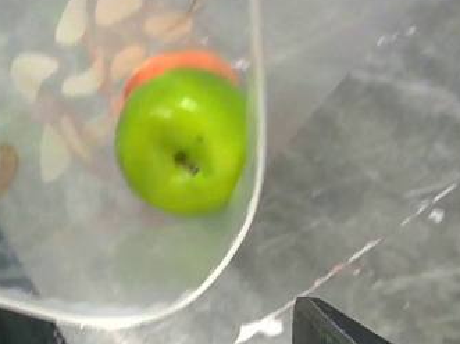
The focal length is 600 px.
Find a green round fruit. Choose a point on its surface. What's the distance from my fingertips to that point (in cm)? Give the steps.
Where the fingertips would meet: pixel (140, 307), depth ≈ 14.9 cm
Green round fruit: pixel (184, 115), depth ≈ 29.4 cm
Forward = object depth - fingertip depth = 29.4 - 14.9 = 14.5 cm
Right of the fingertips ≈ 1.6 cm
Down from the fingertips ≈ -7.5 cm
Distance = √(forward² + right² + down²) = √(14.5² + 1.6² + (-7.5)²) = 16.4 cm
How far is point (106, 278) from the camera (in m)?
0.433
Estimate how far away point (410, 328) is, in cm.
37.3
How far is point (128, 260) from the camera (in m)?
0.429
